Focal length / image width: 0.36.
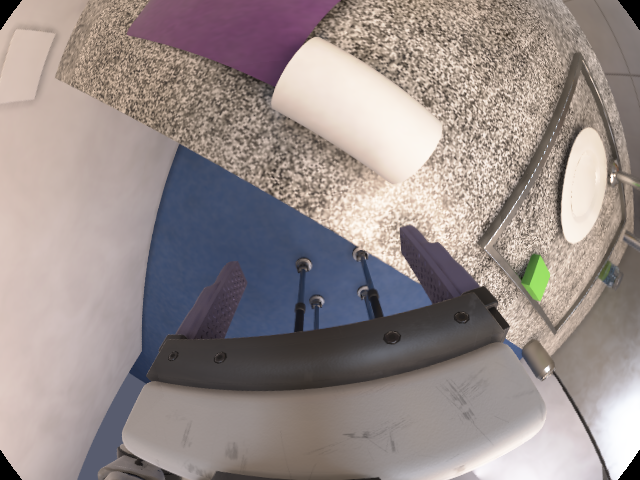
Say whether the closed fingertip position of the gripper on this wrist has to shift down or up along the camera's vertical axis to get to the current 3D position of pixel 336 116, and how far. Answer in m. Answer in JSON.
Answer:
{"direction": "up", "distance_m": 0.104}

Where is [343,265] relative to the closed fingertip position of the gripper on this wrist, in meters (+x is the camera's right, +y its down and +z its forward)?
(0.139, 0.139, 1.197)

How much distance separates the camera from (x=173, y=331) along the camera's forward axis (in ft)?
5.41

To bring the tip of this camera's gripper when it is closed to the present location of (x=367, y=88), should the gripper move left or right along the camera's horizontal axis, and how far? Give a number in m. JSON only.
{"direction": "right", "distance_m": 0.036}

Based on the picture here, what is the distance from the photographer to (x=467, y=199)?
0.837 ft

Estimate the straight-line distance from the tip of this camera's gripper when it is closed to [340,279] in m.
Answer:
1.27

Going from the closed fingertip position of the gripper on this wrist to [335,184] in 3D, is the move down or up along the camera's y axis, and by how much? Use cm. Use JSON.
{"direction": "up", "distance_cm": 7.3}

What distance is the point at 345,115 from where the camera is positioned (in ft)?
0.50

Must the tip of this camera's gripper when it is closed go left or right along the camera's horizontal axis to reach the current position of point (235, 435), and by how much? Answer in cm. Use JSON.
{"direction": "left", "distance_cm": 1.8}

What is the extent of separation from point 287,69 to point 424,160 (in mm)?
126

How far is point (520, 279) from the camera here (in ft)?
0.96

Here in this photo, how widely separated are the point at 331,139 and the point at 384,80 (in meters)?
0.07

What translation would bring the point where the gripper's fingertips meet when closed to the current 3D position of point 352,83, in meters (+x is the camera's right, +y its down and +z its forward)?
(0.024, -0.125, -0.012)

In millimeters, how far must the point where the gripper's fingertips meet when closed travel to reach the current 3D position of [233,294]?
61

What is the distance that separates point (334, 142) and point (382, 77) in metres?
0.07

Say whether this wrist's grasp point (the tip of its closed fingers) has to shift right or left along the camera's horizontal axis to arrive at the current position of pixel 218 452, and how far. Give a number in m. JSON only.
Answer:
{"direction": "left", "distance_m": 0.021}

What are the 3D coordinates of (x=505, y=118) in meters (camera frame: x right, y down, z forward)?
(0.246, -0.161, 0.206)

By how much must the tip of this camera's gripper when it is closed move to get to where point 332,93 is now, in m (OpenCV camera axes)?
(0.010, -0.118, -0.009)

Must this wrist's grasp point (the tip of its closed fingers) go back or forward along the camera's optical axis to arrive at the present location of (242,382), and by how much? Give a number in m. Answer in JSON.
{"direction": "back", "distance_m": 0.102}

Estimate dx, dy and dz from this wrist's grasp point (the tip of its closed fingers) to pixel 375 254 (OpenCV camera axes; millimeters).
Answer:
(71, 7, 135)
